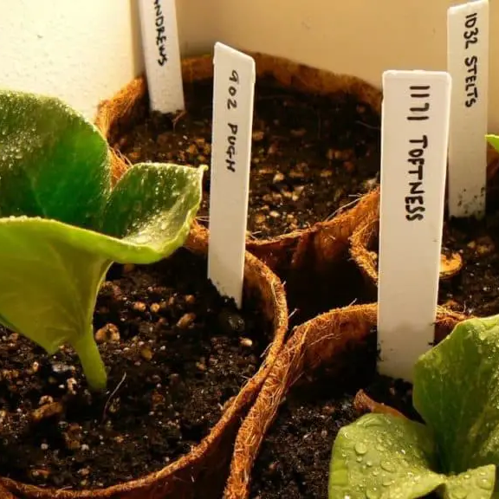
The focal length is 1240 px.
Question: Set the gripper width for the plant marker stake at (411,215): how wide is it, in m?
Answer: around 0.015 metres

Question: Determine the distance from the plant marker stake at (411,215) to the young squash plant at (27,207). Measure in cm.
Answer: around 9.5 centimetres

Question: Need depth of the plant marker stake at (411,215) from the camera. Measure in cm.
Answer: around 30.8 centimetres

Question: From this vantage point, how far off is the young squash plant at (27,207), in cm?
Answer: around 30.5 centimetres

